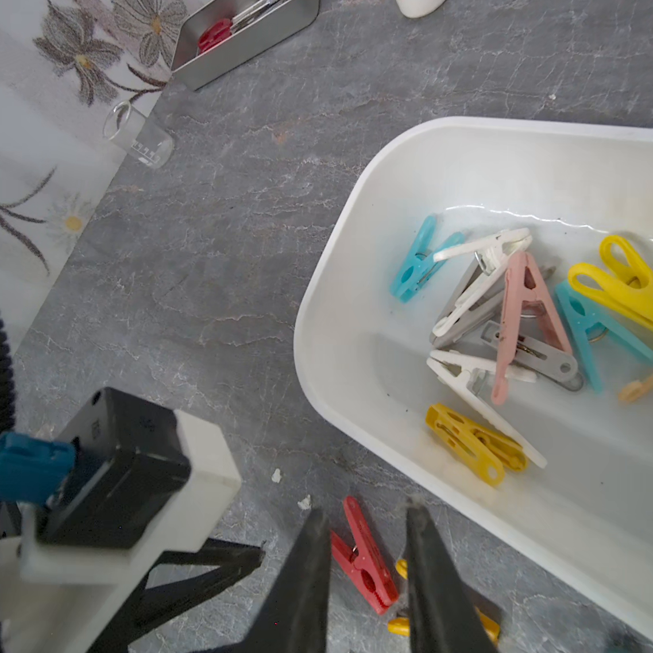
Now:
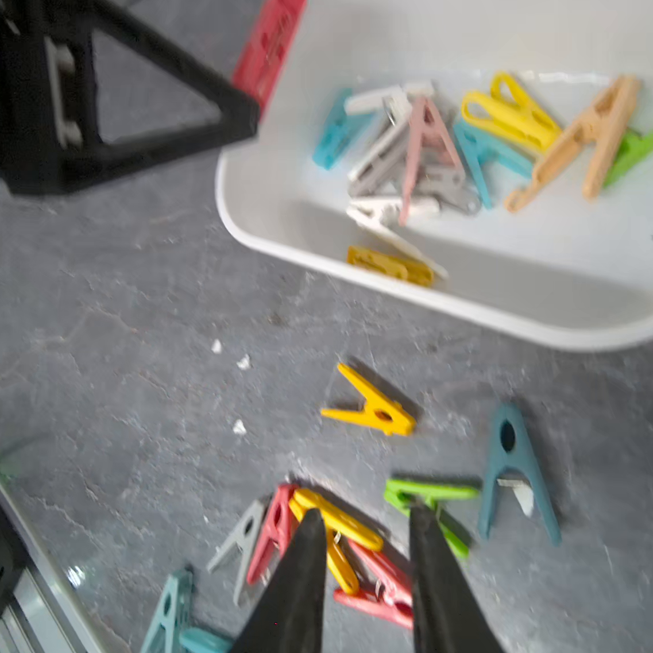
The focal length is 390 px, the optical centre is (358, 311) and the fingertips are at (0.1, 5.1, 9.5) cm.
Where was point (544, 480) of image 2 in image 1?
out of view
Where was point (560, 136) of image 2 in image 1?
out of view
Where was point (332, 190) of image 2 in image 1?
[410, 331]
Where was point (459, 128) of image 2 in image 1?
[563, 294]
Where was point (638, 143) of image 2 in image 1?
out of view
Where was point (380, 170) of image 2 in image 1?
[467, 321]
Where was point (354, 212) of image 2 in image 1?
[436, 366]
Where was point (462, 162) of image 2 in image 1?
[565, 332]
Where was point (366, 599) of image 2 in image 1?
out of view
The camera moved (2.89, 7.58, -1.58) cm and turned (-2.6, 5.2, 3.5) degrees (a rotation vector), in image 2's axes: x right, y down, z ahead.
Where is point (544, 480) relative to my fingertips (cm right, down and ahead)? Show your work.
Match in image 1: out of view, so can't triangulate
Estimated depth ~ 18.6 cm
Right of the camera ~ 8.9 cm
Down from the camera ~ 7.6 cm
From the fingertips = (right, down, depth) - fingertips = (8.9, 7.6, 18.6) - (0.1, 5.1, 9.5) = (8.8, 2.5, 9.1) cm
Is that point where the fingertips would close? no
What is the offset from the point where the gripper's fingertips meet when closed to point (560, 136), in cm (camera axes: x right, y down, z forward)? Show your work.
Match in image 1: out of view, so can't triangulate
Estimated depth ~ 20.1 cm
Right of the camera ~ 10.4 cm
Down from the camera ~ -8.4 cm
From the fingertips = (right, down, depth) - fingertips = (10.4, -8.4, 20.1) - (0.1, 5.1, 9.5) = (10.3, -13.5, 10.6) cm
Is that point where the fingertips would close? no
